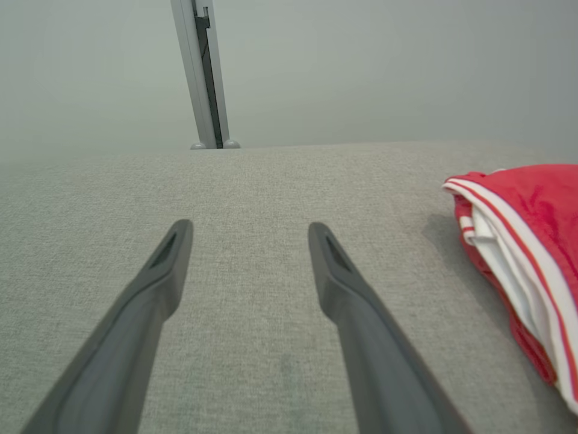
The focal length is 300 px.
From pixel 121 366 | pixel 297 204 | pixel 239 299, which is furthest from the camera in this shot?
pixel 297 204

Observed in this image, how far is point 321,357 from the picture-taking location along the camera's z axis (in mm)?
156

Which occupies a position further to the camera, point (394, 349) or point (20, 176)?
point (20, 176)

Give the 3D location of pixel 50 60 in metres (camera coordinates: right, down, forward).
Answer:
(-0.481, -0.318, 0.529)

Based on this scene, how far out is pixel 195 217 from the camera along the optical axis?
0.808 feet

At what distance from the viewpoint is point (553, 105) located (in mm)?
650

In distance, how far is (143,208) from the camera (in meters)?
0.257

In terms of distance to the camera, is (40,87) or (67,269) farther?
(40,87)

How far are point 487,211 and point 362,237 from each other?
0.077m

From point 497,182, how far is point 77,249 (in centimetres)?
30.0

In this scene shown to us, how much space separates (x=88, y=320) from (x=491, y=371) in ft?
0.729

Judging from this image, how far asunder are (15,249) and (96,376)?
0.810ft

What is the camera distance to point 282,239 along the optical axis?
0.734 feet

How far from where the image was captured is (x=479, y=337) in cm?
16.9

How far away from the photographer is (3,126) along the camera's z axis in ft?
1.965

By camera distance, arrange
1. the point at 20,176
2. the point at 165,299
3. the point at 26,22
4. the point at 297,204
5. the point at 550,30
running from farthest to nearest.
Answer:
the point at 550,30
the point at 26,22
the point at 20,176
the point at 297,204
the point at 165,299

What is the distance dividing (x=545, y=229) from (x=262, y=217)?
17.7 centimetres

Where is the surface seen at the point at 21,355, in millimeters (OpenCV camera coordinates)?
(-150, 79, 146)

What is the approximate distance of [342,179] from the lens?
296mm

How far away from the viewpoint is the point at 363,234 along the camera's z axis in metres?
0.230

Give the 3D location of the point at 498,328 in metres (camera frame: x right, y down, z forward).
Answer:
(0.115, 0.062, 0.174)

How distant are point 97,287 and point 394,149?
1.107ft

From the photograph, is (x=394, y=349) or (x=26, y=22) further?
(x=26, y=22)
